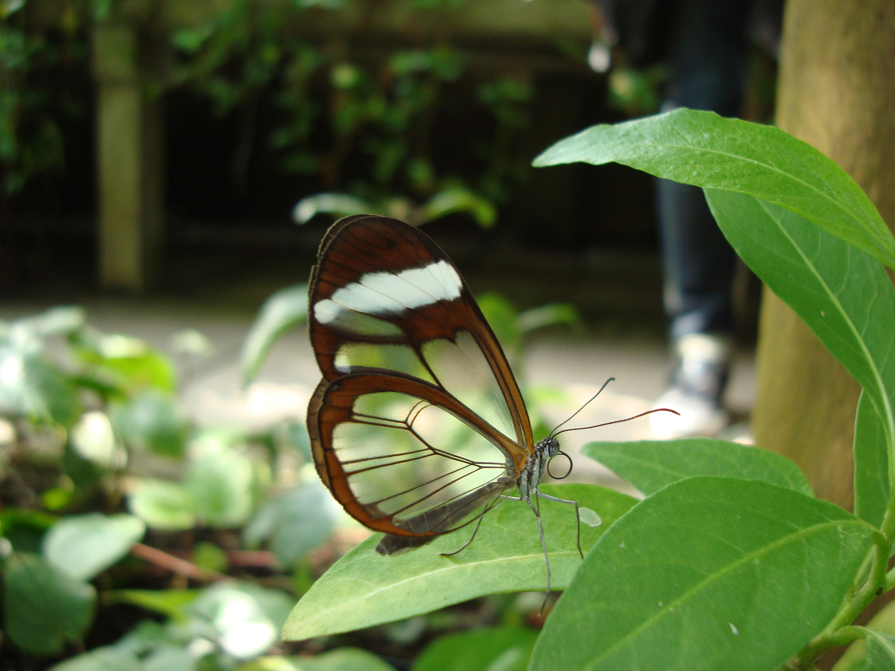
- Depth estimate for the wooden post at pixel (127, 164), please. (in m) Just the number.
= 2.27
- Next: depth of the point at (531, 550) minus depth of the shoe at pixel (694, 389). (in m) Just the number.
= -1.03
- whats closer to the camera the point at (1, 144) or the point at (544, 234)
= point at (1, 144)
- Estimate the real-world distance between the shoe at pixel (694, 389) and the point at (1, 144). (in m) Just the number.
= 1.03
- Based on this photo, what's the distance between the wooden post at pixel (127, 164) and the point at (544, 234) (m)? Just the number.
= 1.32
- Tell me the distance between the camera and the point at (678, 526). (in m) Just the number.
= 0.43
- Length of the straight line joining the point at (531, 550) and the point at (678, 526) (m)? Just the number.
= 0.09
